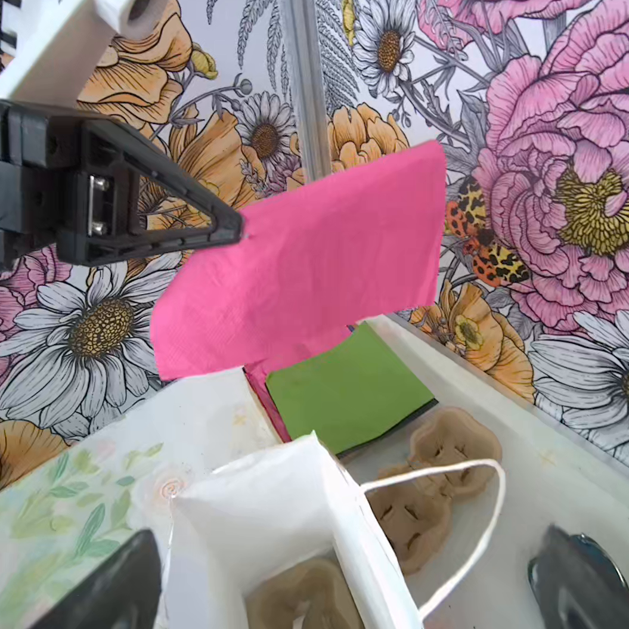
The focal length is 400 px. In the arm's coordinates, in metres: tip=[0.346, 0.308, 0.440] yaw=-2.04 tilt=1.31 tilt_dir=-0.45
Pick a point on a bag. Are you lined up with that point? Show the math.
Bag: pixel (281, 508)
Spot straight below the gripper: below the image
Offset right in the image ≈ -0.073 m
Offset up in the image ≈ 0.130 m
Image right, in the arm's axes = (cos(yaw), sin(yaw)) = (cos(-2.04), sin(-2.04)) = (-0.452, -0.892)
Image up, in the arm's axes = (-sin(yaw), cos(yaw)) = (0.892, -0.452)
Move = offset right × image right + offset up × image up = -0.073 × (-0.452, -0.892) + 0.130 × (0.892, -0.452) = (0.149, 0.006) m
Target = tip + move = (0.346, 0.308) + (0.149, 0.006) = (0.495, 0.314) m
Length of the move = √(0.149² + 0.006²) = 0.149 m
Lined up (within 0.02 m)? 0.149 ≥ 0.02, so no
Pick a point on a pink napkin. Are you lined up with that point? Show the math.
Pink napkin: pixel (332, 260)
Spot straight below the gripper: below the image
Offset right in the image ≈ -0.008 m
Offset up in the image ≈ 0.165 m
Image right, in the arm's axes = (cos(yaw), sin(yaw)) = (cos(-2.04), sin(-2.04)) = (-0.452, -0.892)
Image up, in the arm's axes = (-sin(yaw), cos(yaw)) = (0.892, -0.452)
Move = offset right × image right + offset up × image up = -0.008 × (-0.452, -0.892) + 0.165 × (0.892, -0.452) = (0.151, -0.067) m
Target = tip + move = (0.346, 0.308) + (0.151, -0.067) = (0.497, 0.241) m
Length of the move = √(0.151² + (-0.067)²) = 0.165 m
Lined up (within 0.02 m)? 0.165 ≥ 0.02, so no
